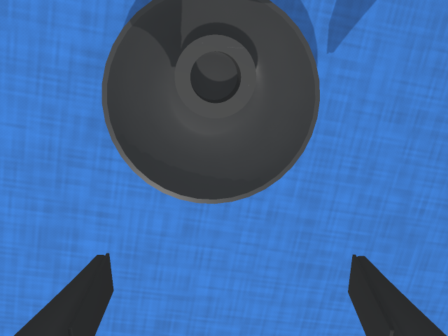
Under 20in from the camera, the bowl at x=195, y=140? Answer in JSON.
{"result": true}
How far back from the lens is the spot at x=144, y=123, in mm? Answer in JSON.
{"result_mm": 275}
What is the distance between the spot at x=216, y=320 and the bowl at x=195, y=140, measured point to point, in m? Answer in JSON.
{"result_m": 0.151}
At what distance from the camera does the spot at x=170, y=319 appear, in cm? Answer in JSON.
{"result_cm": 33.1}
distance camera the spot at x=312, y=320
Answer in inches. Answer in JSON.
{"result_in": 13.5}
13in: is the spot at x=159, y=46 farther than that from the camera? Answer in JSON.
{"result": false}
